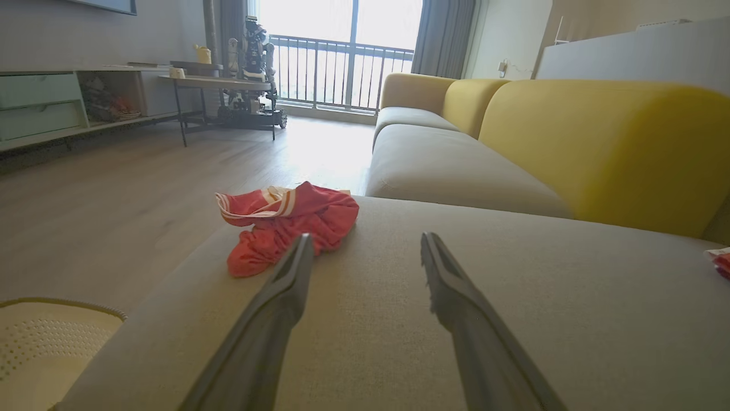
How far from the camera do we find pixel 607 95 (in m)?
0.765

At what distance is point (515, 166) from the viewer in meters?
1.059

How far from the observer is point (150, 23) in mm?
2380

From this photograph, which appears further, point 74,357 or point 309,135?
point 309,135

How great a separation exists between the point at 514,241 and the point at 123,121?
252.3 centimetres

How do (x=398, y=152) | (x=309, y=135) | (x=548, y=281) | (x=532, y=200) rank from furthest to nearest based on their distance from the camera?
(x=309, y=135) > (x=398, y=152) > (x=532, y=200) > (x=548, y=281)

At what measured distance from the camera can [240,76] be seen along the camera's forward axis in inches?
105.87

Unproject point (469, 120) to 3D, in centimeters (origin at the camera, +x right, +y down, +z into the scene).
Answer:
(70.4, -65.7, 187.2)

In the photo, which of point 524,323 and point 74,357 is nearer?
point 524,323

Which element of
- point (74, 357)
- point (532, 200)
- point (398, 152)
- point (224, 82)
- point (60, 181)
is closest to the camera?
point (74, 357)

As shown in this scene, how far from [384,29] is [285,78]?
4.970 ft

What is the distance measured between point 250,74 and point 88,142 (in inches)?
56.30

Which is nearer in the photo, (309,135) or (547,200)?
(547,200)

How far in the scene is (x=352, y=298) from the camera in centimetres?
29.8

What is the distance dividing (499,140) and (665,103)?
2.600ft

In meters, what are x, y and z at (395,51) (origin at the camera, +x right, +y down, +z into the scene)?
(0.411, -2.227, 3.683)

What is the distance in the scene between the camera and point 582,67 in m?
1.306

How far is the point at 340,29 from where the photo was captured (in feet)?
12.037

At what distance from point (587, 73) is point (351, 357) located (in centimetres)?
168.3

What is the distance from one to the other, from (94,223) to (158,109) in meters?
1.519

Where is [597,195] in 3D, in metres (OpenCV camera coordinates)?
(0.633, -0.061, 0.736)

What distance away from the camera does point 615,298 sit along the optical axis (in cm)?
32.8

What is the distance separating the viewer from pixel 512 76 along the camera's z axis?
80.46 inches
